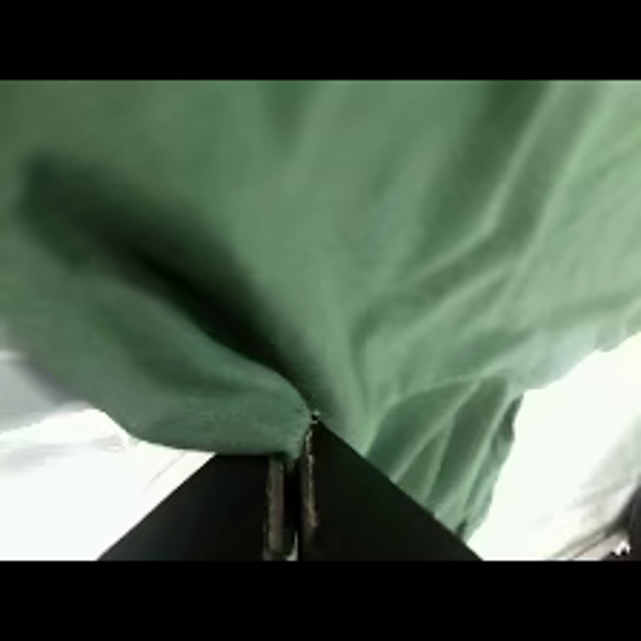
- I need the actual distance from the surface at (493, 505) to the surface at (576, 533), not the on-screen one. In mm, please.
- 224 millimeters.
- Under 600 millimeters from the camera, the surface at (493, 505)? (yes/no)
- Yes.
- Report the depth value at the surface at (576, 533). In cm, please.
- 55 centimeters.
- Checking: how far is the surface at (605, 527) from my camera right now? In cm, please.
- 62 centimeters.
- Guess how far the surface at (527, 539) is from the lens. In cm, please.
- 46 centimeters.
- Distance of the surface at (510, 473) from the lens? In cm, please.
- 37 centimeters.
